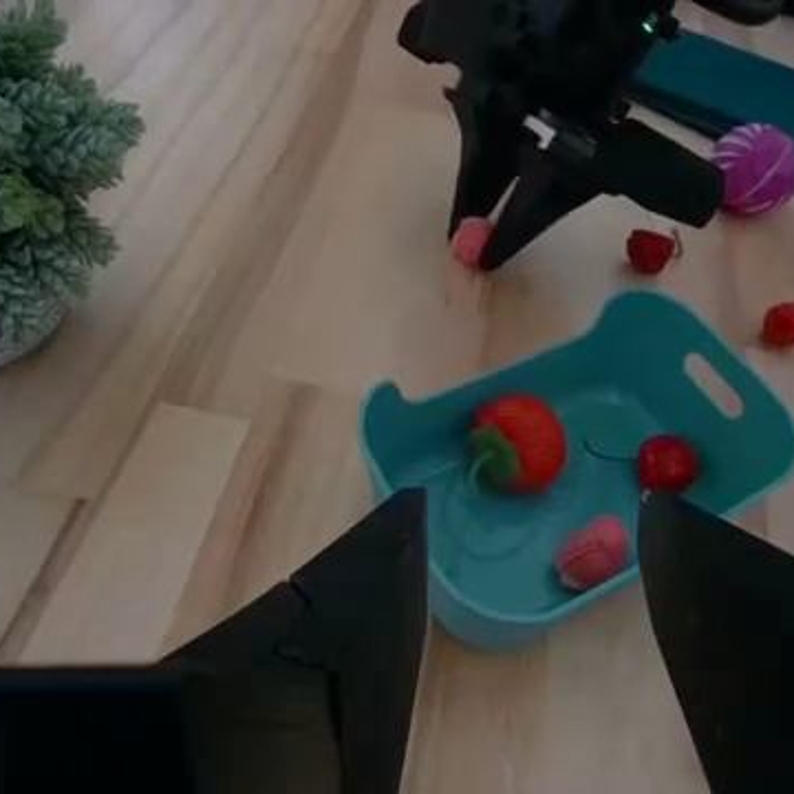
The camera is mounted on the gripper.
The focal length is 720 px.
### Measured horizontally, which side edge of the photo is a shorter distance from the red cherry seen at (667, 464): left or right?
Right

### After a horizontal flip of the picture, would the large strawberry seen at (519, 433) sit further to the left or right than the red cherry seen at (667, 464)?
Right

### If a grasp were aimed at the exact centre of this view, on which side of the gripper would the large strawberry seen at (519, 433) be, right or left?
Right

